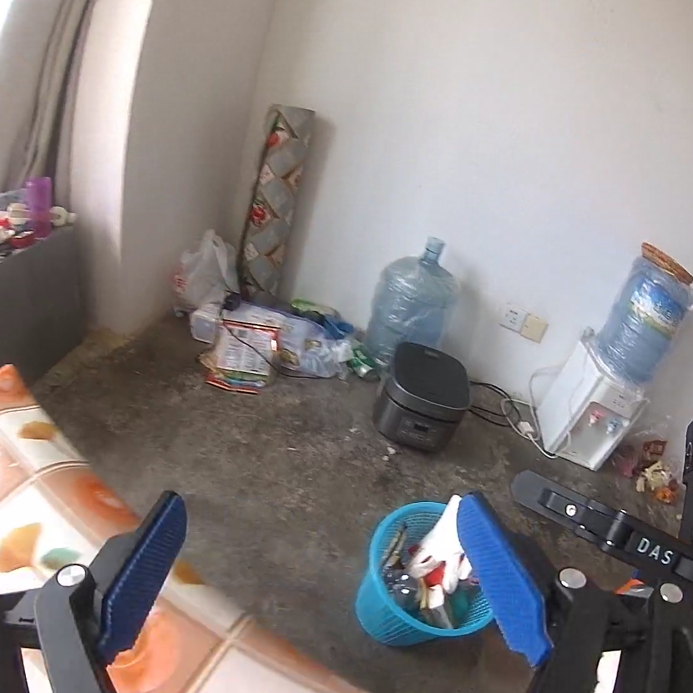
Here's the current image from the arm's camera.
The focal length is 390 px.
Operator: If the image is revealed gradually from the bottom up, which of the white wrapper or the rice cooker appears first?
Robot: The white wrapper.
Operator: Which of the rice cooker or the white wrapper could the wrist camera touch with a longer straight move?
Robot: The rice cooker.
Operator: Moving straight at a fixed speed, which of the white wrapper or the rice cooker would take the camera fewer seconds to touch?
Robot: The white wrapper.
